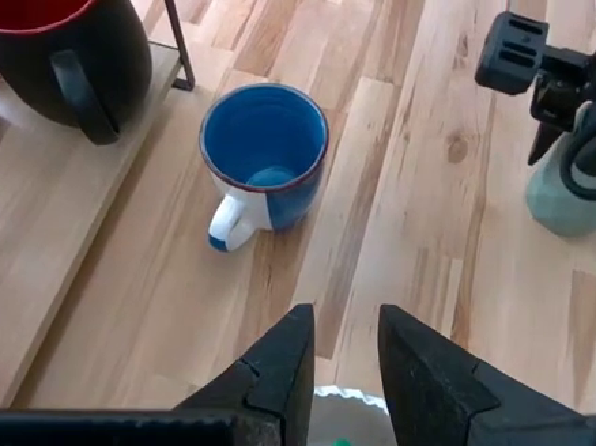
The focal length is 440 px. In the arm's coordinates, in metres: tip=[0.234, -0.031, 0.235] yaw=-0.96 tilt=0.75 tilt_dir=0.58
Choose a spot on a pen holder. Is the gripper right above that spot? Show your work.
Pen holder: pixel (350, 416)
Spot straight below the gripper: (316, 399)
Error right in the image: about 0.013 m
Error up in the image: about -0.016 m
Image right, in the arm's axes = (cos(yaw), sin(yaw)) = (cos(-0.96), sin(-0.96)) = (0.574, -0.819)
Image up, in the arm's axes = (-sin(yaw), cos(yaw)) = (0.819, 0.574)
Move = error right * image right + error up * image up = 0.013 * (0.574, -0.819) + (-0.016) * (0.819, 0.574) = (-0.006, -0.020) m
Target = tip + move = (0.234, -0.031) + (-0.006, -0.020) = (0.228, -0.051) m
Length of the move = sqrt((-0.006)^2 + (-0.020)^2) = 0.021 m
Lined up (within 0.02 m)? 0.021 >= 0.02, so no
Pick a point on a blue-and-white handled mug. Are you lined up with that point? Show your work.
Blue-and-white handled mug: pixel (264, 133)
Spot straight below the gripper: (316, 399)
Error right in the image: about -0.042 m
Error up in the image: about 0.194 m
Image right, in the arm's axes = (cos(yaw), sin(yaw)) = (cos(-0.96), sin(-0.96)) = (0.574, -0.819)
Image up, in the arm's axes = (-sin(yaw), cos(yaw)) = (0.819, 0.574)
Move = error right * image right + error up * image up = -0.042 * (0.574, -0.819) + 0.194 * (0.819, 0.574) = (0.135, 0.146) m
Target = tip + move = (0.234, -0.031) + (0.135, 0.146) = (0.369, 0.115) m
Length of the move = sqrt(0.135^2 + 0.146^2) = 0.199 m
Lined up (within 0.02 m)? 0.199 >= 0.02, so no
